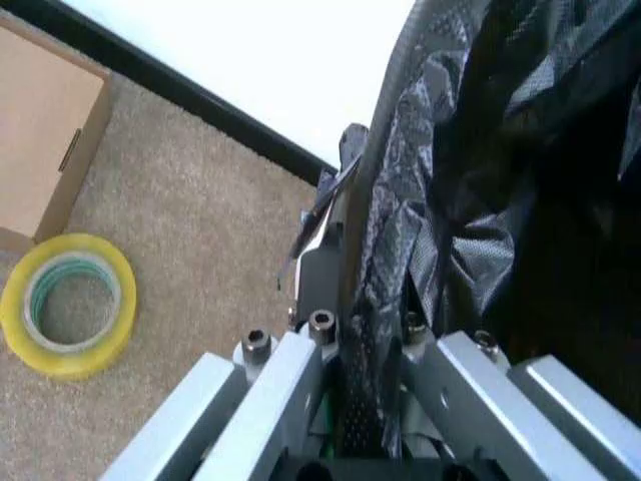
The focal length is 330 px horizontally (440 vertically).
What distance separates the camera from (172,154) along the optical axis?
51.3 centimetres

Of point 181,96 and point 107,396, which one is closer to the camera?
point 107,396

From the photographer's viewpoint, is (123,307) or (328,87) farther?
(328,87)

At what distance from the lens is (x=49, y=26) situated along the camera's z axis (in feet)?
1.53

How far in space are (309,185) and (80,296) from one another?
0.37 meters

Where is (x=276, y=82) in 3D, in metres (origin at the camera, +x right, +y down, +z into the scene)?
(-0.060, -0.174, 0.474)

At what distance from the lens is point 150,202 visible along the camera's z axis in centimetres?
47.6

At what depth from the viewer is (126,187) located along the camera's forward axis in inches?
18.37

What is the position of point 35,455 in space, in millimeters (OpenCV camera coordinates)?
(-301, 171, 344)

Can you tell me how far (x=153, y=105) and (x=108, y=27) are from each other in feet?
0.31

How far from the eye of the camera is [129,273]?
1.311 feet

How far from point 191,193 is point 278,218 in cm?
14.4

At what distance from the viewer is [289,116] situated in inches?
20.36

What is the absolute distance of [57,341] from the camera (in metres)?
0.38

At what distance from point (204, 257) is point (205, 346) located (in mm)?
100

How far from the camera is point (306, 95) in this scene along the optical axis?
1.574 feet

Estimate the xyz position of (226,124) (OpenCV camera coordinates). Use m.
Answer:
(-0.154, -0.148, 0.549)

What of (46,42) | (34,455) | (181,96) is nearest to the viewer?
(34,455)

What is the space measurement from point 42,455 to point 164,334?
149 mm

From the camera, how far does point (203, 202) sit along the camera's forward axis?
513mm

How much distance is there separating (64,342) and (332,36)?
427mm

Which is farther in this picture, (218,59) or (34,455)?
(218,59)

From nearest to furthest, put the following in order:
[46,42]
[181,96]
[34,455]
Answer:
[34,455] < [46,42] < [181,96]
